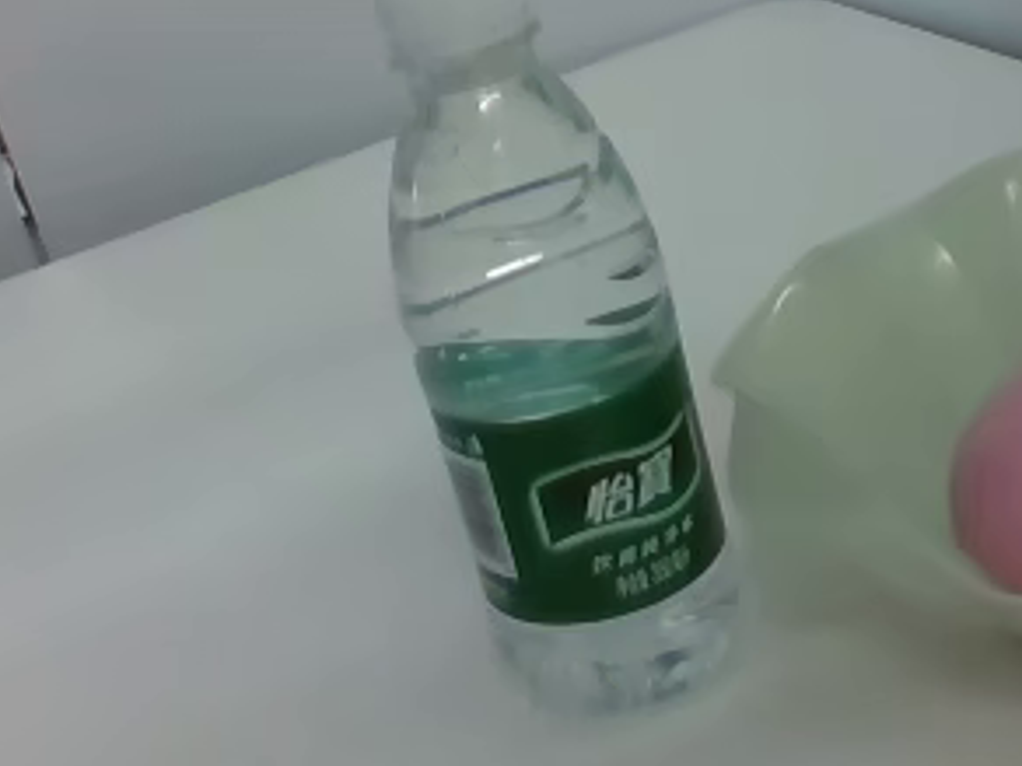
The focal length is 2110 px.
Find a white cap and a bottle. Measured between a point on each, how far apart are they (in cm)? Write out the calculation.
White cap: at (453, 5), depth: about 43.2 cm
Bottle: at (533, 285), depth: about 45.1 cm
Difference in the image plane: about 5.9 cm
Depth difference = 45.1 - 43.2 = 1.9 cm
Straight-line distance = sqrt(difference in the image plane^2 + depth difference^2) = sqrt(5.9^2 + 1.9^2) = 6.2 cm
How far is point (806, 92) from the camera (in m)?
0.86
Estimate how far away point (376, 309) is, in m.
0.75
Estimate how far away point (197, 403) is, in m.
0.71
